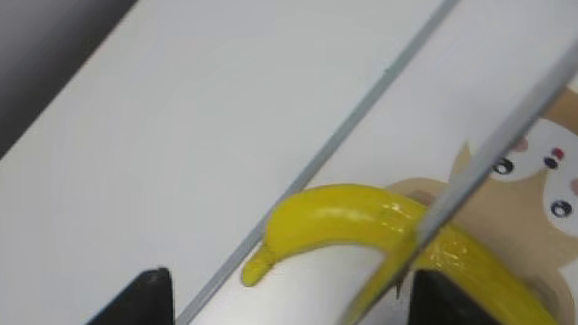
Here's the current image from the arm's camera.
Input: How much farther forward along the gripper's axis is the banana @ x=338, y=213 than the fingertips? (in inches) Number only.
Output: 8.0
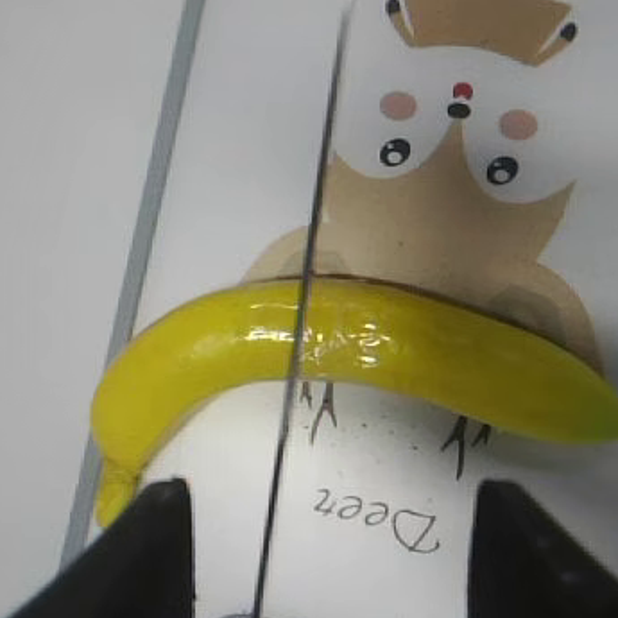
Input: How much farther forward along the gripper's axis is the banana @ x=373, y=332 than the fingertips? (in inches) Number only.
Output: 6.4
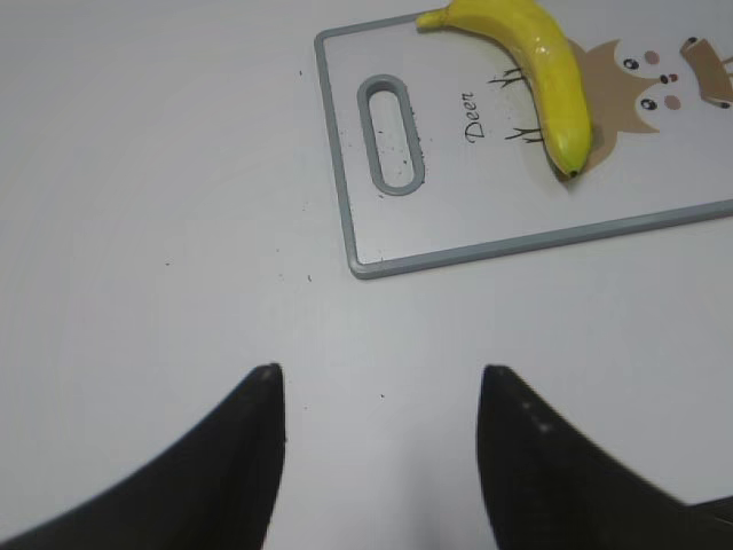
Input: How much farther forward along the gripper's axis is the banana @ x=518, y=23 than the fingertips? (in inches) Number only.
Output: 14.0
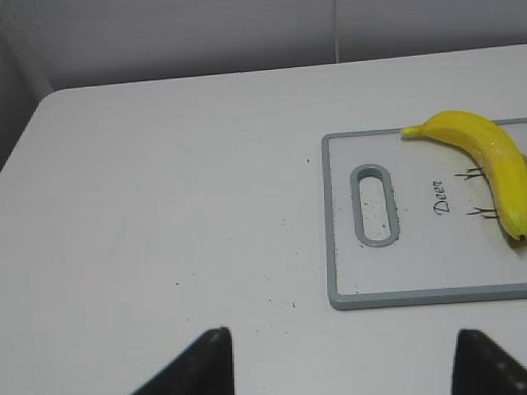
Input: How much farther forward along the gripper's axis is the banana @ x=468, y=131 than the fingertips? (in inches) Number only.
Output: 15.9
